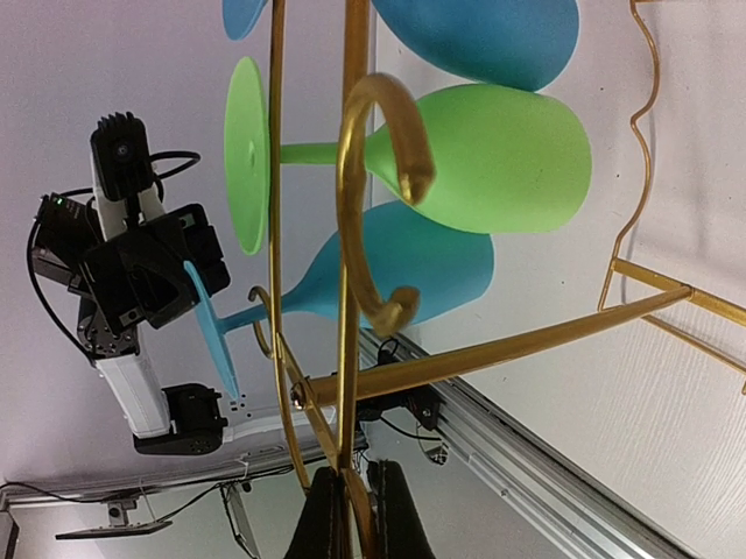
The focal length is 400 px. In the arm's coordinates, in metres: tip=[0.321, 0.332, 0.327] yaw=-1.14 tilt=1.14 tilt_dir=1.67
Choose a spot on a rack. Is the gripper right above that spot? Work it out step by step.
Rack: at (612, 317)
Going straight down, the gripper lands at: (724, 308)
Error right in the image ≈ -0.029 m
Error up in the image ≈ 0.013 m (measured parallel to the ground, though from here the point appears below the landing spot)
Image right, in the arm's axes = (cos(yaw), sin(yaw)) = (cos(-1.14), sin(-1.14)) = (0.418, -0.909)
Image up, in the arm's axes = (-sin(yaw), cos(yaw)) = (0.909, 0.418)
Move = error right · image right + error up · image up = -0.029 · (0.418, -0.909) + 0.013 · (0.909, 0.418) = (0.000, 0.032) m
New position = tip + move = (0.321, 0.332) + (0.000, 0.032) = (0.321, 0.364) m
Distance to move = √(0.000² + 0.032²) = 0.032 m
Lined up (within 0.02 m)? 0.032 ≥ 0.02, so no
